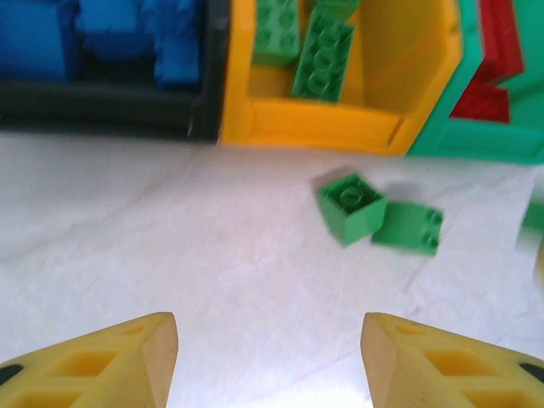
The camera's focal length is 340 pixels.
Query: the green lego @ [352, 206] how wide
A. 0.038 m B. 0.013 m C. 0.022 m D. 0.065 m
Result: A
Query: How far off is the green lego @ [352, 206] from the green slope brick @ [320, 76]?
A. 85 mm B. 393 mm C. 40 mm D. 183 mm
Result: A
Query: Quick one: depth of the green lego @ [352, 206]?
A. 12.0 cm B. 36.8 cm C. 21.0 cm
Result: C
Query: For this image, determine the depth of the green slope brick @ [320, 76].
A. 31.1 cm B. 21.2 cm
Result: B
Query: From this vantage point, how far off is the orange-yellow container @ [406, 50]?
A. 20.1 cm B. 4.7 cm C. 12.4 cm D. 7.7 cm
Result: A
